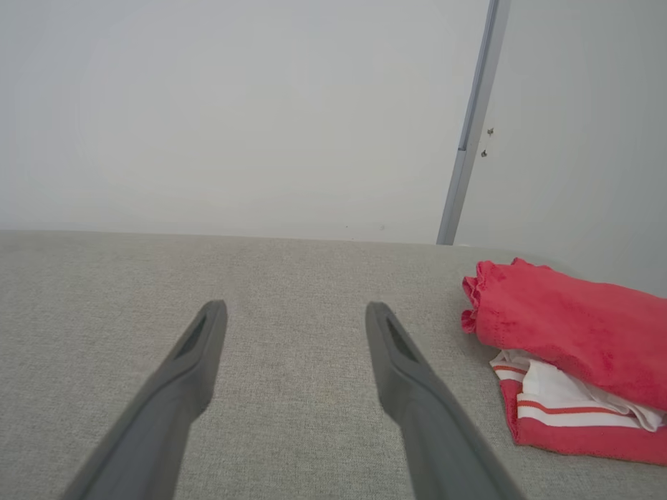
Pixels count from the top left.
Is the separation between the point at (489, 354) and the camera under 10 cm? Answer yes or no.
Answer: No
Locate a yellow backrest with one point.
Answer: This photo doesn't show any yellow backrest.
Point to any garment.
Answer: (600, 366)
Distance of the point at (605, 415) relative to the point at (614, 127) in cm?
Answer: 62.7 cm
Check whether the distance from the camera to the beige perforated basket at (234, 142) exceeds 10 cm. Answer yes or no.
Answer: I don't see a beige perforated basket.
